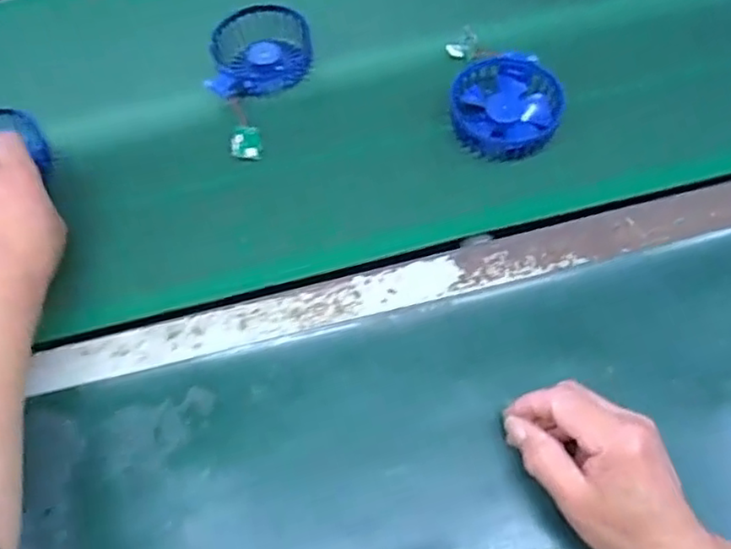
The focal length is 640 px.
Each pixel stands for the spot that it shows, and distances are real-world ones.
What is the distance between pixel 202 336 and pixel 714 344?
14.01 inches

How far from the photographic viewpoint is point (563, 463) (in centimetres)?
36.6

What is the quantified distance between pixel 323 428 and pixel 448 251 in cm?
16.3

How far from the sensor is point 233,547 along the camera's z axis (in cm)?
39.0

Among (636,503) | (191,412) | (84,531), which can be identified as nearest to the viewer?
(636,503)

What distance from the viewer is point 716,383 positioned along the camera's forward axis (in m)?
0.431

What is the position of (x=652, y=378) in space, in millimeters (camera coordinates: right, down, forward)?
(192, 70, 431)

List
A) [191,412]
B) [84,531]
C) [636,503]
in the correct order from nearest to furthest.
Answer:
1. [636,503]
2. [84,531]
3. [191,412]

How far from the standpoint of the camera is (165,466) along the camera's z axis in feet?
1.357

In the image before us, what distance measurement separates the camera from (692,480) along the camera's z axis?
16.09 inches

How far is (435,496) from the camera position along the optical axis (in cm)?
40.2

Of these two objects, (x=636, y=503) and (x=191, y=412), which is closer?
(x=636, y=503)

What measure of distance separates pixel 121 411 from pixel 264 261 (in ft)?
0.531

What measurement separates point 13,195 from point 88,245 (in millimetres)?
59

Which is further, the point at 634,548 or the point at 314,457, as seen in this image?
the point at 314,457

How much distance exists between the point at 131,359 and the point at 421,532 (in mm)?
228

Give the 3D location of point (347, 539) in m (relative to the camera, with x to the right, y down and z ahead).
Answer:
(-0.011, 0.162, 0.393)

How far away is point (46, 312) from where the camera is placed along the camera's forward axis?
43.0 centimetres

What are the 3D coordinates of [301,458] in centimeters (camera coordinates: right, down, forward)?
(-4.1, 11.8, 41.4)

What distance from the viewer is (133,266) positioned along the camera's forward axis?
1.559 ft

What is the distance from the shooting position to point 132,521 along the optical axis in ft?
1.298

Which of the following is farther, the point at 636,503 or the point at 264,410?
the point at 264,410

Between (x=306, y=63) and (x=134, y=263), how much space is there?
9.50 inches
